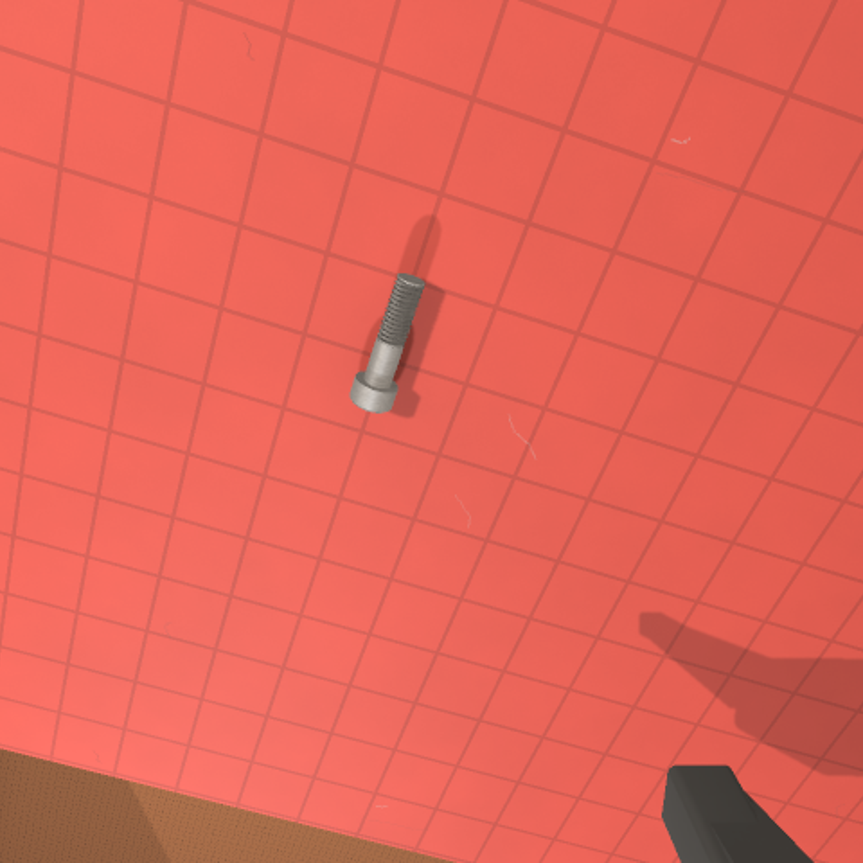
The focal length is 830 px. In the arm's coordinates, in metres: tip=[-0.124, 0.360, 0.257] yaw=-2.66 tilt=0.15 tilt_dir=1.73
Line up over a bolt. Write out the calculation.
Bolt: at (387, 347)
Spot straight below the gripper: (382, 317)
Error right in the image ≈ 0.002 m
Error up in the image ≈ -0.007 m
Image right, in the arm's axes = (cos(yaw), sin(yaw)) = (cos(-2.66), sin(-2.66)) = (-0.886, -0.463)
Image up, in the arm's axes = (-sin(yaw), cos(yaw)) = (0.463, -0.886)
Move = error right × image right + error up × image up = 0.002 × (-0.886, -0.463) + (-0.007) × (0.463, -0.886) = (-0.005, 0.005) m
Goal = tip + move = (-0.124, 0.360) + (-0.005, 0.005) = (-0.129, 0.365) m
Distance to move = √((-0.005)² + 0.005²) = 0.007 m
Already lined up (within 0.02 m)? 0.007 < 0.02, so yes
